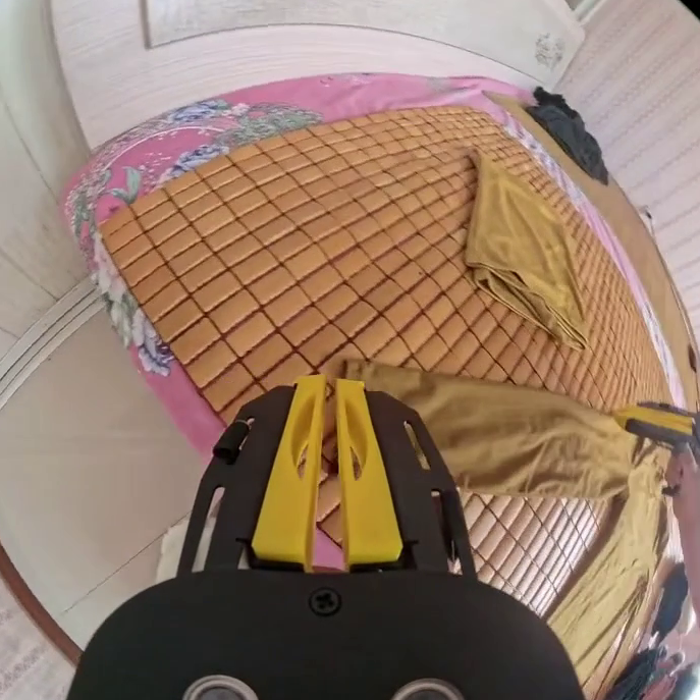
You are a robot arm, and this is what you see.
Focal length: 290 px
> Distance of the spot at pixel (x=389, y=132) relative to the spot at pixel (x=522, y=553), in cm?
About 58.8cm.
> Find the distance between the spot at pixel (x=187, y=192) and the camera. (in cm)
About 24.7cm.
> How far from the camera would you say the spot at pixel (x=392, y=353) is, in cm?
About 25.3cm.
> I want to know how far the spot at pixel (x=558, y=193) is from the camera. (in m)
About 0.525m.
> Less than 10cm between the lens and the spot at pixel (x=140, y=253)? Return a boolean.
False
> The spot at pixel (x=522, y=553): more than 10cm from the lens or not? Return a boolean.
True
